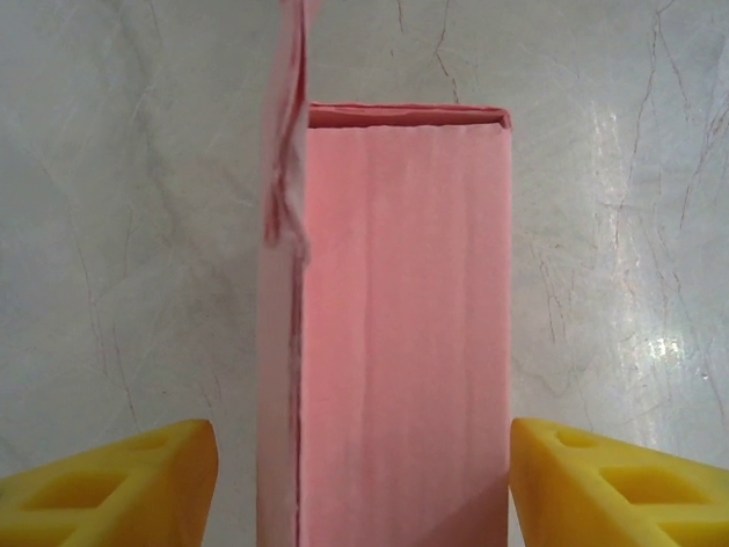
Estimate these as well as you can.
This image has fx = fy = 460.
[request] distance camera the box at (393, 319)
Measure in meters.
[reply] ~0.076 m
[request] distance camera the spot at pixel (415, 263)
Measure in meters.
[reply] ~0.076 m
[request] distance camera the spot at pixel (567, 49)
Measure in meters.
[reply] ~0.177 m
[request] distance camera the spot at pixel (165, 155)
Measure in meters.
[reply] ~0.180 m
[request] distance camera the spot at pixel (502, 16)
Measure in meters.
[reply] ~0.178 m
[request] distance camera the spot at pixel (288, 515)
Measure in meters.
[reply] ~0.074 m
